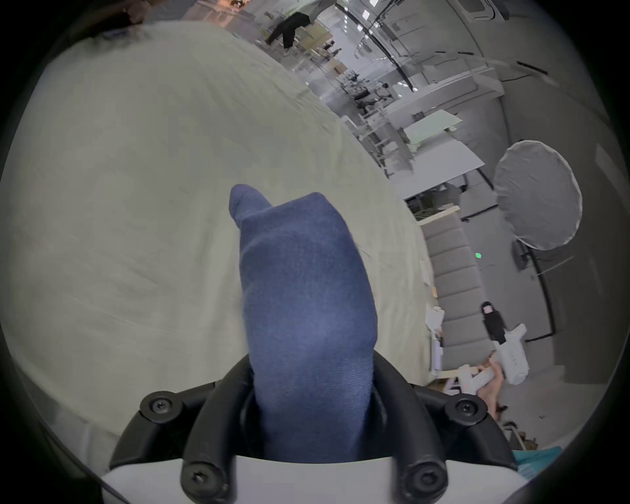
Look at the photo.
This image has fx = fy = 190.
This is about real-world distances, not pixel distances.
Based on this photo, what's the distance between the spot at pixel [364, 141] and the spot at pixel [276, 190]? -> 414.5 cm
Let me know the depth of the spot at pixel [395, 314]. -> 49.2 cm
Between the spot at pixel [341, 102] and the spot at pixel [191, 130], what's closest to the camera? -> the spot at pixel [191, 130]
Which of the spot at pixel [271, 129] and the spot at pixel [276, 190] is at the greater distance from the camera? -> the spot at pixel [271, 129]
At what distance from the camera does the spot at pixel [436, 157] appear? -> 269.6 cm
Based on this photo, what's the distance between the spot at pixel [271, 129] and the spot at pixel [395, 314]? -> 57.3 cm
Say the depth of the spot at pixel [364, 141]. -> 353.5 cm
